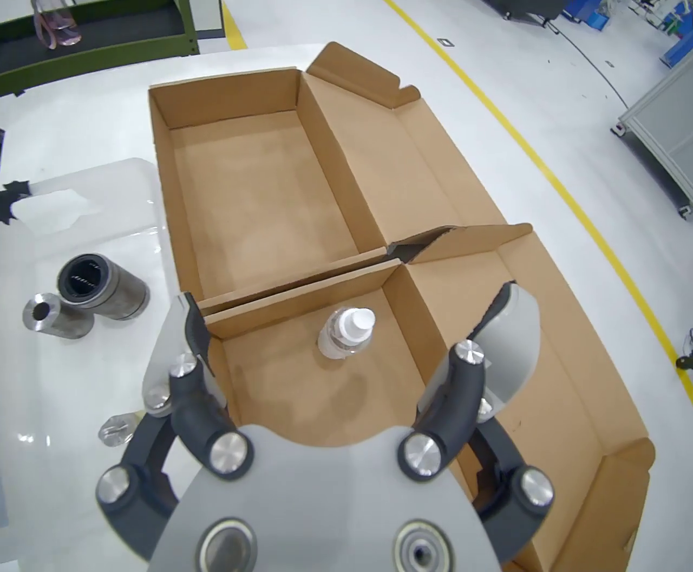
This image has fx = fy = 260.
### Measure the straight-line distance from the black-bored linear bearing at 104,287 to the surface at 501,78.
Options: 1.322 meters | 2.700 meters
2.700 meters

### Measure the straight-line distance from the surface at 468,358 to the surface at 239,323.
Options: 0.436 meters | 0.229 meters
0.229 meters

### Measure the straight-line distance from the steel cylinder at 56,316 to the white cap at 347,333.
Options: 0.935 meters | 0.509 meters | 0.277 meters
0.277 meters

